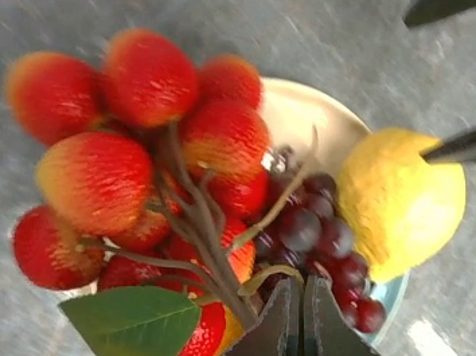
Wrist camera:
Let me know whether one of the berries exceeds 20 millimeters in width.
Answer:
Yes
